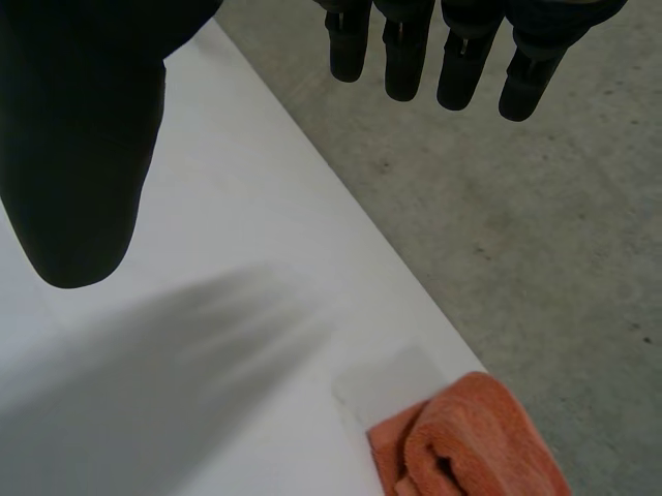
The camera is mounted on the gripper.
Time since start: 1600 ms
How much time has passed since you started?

1600 ms have passed since the start.

distance the rolled orange towel at 471,439 and point 370,437
Tell me briefly.

About 7.3 cm, straight-line.

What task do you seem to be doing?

Possibly reaching for or handling a towel

Is point 370,437 more remote from the camera than point 593,463? Answer yes or no.

no

Estimate the camera's range to the rolled orange towel at 471,439. Tell me briefly.

Estimated at 29.3 cm.

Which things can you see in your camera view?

I can see black robotic fingers, a white surface, a rolled or folded orange towel and a grey, speckled floor.

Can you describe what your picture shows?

My black robotic hand is held over a white surface, casting a shadow on it, with an orange towel near the edge and a grey floor below.

Compute the depth of point 640,169 in camera coordinates. Tell me briefly.

Depth: 53.7 cm.

